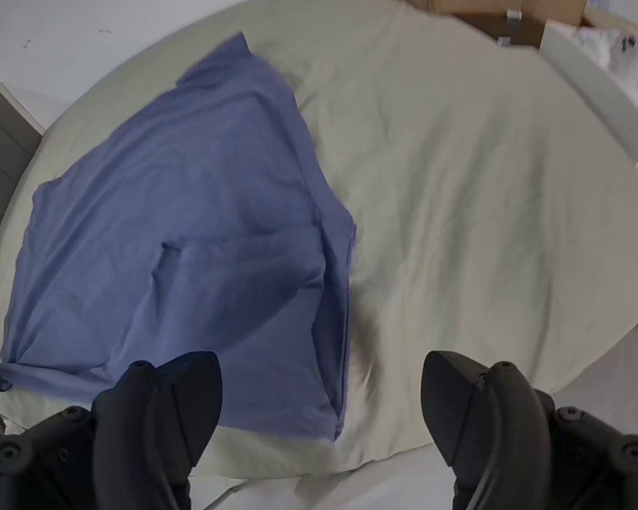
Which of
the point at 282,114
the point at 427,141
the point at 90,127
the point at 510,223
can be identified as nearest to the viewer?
the point at 510,223

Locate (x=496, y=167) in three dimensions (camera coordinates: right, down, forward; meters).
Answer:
(0.177, -0.085, 0.225)

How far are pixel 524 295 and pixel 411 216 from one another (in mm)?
119

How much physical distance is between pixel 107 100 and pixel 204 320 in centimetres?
77.3

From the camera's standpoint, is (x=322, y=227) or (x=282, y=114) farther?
(x=282, y=114)

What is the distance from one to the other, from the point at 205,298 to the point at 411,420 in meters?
0.194

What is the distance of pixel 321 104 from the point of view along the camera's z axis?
30.0cm

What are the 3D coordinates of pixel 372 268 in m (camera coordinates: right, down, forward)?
(0.043, 0.011, 0.215)

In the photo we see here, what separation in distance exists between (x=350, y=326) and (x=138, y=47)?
1199mm

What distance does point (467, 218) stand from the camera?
0.213 metres

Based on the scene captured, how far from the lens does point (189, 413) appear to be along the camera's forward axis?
69 millimetres

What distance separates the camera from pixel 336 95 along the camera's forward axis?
30.1 cm

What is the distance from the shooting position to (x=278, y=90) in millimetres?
304

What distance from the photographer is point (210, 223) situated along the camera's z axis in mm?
261

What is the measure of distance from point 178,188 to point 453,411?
13.20 inches

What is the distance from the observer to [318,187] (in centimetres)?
24.2

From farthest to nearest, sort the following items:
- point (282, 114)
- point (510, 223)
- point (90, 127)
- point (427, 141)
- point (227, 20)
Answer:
point (227, 20), point (90, 127), point (282, 114), point (427, 141), point (510, 223)

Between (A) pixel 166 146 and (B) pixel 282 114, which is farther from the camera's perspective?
(A) pixel 166 146

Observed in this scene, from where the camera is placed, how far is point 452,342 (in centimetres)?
18.4

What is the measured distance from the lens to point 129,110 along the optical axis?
1.444 feet

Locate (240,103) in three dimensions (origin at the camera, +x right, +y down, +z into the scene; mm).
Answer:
(-105, -202, 317)

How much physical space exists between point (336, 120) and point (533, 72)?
343 mm

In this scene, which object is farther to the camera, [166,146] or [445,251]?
[166,146]
